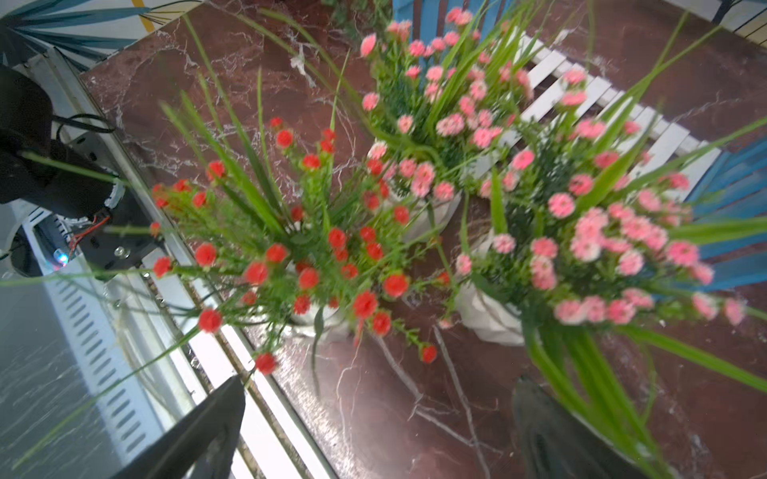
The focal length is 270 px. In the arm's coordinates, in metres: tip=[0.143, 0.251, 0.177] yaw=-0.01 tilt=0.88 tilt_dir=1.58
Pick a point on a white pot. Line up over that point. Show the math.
White pot: at (496, 326)
Spot straight below the gripper: (384, 373)
Offset right in the image ≈ 0.085 m
Offset up in the image ≈ 0.032 m
Image right, in the arm's axes = (cos(yaw), sin(yaw)) = (cos(-0.01), sin(-0.01)) = (1.000, -0.010)
Image up, in the arm's axes = (-sin(yaw), cos(yaw)) = (0.010, 1.000)
Move = offset right × image right + offset up × image up = 0.085 × (1.000, -0.010) + 0.032 × (0.010, 1.000) = (0.085, 0.031) m
Target = tip + move = (0.143, 0.251) + (0.085, 0.031) = (0.228, 0.282) m
Length of the move = √(0.085² + 0.031²) = 0.090 m
Lined up to begin with (within 0.02 m)? 0.090 ≥ 0.02, so no
